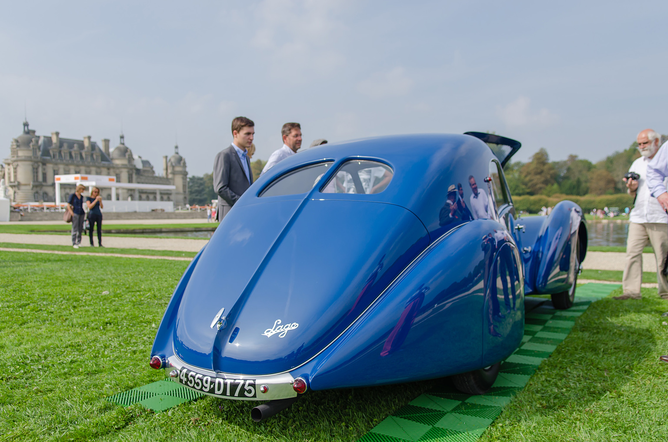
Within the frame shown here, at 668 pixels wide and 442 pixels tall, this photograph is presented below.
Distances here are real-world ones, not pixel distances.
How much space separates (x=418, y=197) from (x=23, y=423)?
246cm

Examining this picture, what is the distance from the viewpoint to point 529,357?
11.7 feet

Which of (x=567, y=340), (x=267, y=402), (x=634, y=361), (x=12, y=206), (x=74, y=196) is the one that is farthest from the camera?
(x=12, y=206)

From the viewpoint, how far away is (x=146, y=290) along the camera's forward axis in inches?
243

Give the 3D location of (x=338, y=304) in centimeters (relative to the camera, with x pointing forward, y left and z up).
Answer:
(221, -2, -40)

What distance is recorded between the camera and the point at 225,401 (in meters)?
2.71

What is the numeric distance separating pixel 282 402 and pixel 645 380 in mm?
2405

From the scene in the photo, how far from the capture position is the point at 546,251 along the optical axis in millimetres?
4320

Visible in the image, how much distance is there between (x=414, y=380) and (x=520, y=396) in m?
0.87

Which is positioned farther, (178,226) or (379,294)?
(178,226)

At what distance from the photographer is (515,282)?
2885 millimetres

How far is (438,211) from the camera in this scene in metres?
2.69

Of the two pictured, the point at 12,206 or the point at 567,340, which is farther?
the point at 12,206

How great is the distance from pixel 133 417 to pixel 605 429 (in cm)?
248

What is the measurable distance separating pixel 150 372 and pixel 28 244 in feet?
46.3

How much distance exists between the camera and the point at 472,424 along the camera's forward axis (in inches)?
95.2

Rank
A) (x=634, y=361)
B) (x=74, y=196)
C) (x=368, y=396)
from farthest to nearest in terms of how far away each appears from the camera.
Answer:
(x=74, y=196) → (x=634, y=361) → (x=368, y=396)

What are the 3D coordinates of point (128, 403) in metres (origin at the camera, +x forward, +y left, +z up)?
(2.73, 1.22, -1.09)

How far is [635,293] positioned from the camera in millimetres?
5516

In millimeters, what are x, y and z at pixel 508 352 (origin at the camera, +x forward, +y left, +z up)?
(2748, -1043, -786)

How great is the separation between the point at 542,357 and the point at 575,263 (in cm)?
189

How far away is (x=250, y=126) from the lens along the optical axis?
507 cm

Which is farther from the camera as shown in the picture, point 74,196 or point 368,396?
point 74,196
